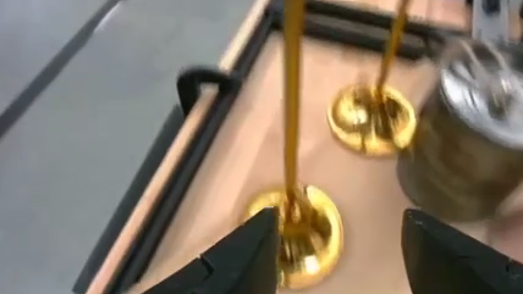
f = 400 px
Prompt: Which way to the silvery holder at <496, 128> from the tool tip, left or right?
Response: right

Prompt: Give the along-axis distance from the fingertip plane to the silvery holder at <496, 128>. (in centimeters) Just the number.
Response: 9.2

